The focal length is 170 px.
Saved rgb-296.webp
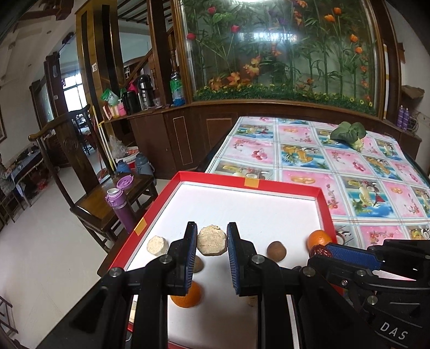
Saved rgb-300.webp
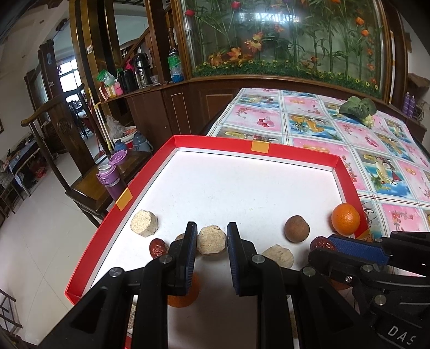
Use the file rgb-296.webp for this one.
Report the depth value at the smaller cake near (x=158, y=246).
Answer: The distance between the lens and the smaller cake near (x=158, y=246) is 7.5 inches.
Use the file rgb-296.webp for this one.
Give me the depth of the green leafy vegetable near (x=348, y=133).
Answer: The distance between the lens and the green leafy vegetable near (x=348, y=133) is 16.4 inches.
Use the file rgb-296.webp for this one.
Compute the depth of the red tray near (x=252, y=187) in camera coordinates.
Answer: Seen from the camera, the red tray near (x=252, y=187) lies at a depth of 11.2 inches.
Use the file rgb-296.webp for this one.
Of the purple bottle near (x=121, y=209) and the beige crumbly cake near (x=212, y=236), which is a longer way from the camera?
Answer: Measured from the camera, the farther of the purple bottle near (x=121, y=209) and the beige crumbly cake near (x=212, y=236) is the purple bottle.
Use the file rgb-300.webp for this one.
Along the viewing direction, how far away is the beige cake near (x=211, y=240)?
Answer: The distance from the camera to the beige cake near (x=211, y=240) is 4.3 inches.
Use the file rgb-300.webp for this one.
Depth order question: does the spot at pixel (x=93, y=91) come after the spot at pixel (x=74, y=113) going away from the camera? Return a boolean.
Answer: False
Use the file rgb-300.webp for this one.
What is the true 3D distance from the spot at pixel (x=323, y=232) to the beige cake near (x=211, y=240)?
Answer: The spot at pixel (x=323, y=232) and the beige cake near (x=211, y=240) are 4.7 inches apart.
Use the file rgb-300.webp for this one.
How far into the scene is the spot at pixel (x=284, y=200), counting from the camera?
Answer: The image puts the spot at pixel (x=284, y=200) at a depth of 7.1 inches.
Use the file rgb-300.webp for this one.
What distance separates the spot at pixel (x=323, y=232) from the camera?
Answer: The camera is separated from the spot at pixel (x=323, y=232) by 5.6 inches.
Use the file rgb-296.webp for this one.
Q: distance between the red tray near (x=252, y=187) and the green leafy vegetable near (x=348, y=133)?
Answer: The direct distance between the red tray near (x=252, y=187) and the green leafy vegetable near (x=348, y=133) works out to 16.9 inches.
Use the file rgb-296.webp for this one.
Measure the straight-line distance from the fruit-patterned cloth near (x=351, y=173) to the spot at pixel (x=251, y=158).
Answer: Taking depth into account, the fruit-patterned cloth near (x=351, y=173) and the spot at pixel (x=251, y=158) are 10.3 inches apart.
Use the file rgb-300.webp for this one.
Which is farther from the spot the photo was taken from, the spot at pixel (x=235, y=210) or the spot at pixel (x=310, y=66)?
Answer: Of the two, the spot at pixel (x=235, y=210) and the spot at pixel (x=310, y=66), the farther is the spot at pixel (x=310, y=66).
